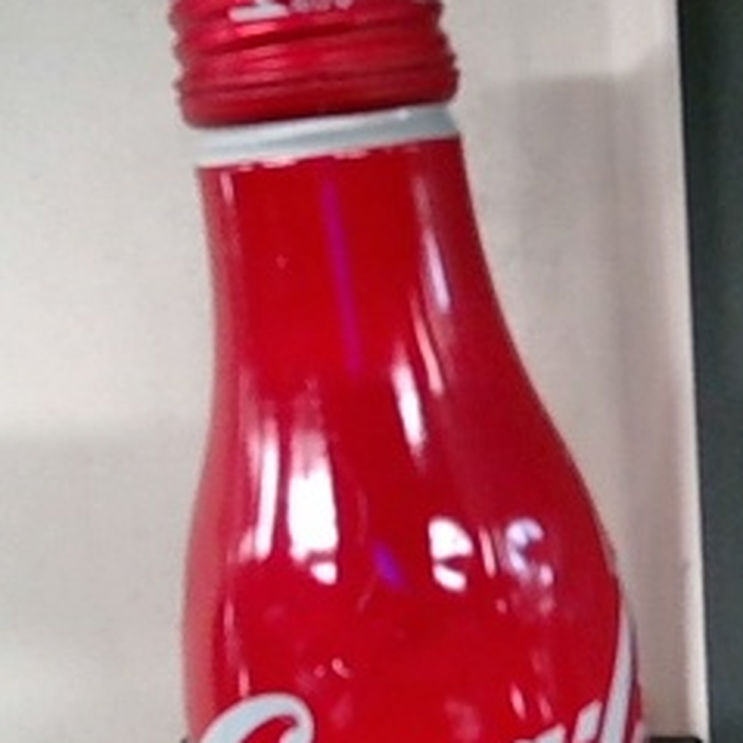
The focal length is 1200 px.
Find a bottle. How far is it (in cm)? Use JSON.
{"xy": [405, 629], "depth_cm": 11.8}
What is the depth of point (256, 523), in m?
0.12
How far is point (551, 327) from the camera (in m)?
0.19
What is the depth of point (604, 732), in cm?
12.6
